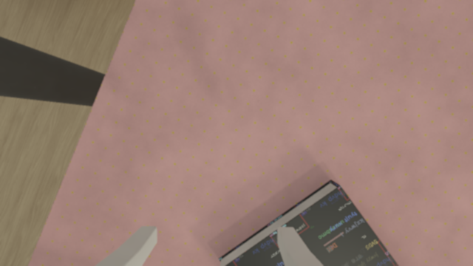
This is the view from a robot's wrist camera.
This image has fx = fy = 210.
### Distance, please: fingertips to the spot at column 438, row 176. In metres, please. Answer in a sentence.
The straight-line distance between the gripper tips and the spot at column 438, row 176 is 0.207 metres.

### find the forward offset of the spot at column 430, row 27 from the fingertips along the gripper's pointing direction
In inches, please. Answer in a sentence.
The along-axis distance from the fingertips to the spot at column 430, row 27 works out to 3.3 inches.

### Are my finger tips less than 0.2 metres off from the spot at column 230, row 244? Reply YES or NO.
YES

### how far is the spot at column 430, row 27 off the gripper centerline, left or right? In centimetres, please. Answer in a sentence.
Centering the tool tip on the spot at column 430, row 27 calls for a sideways translation of 17.9 centimetres right.

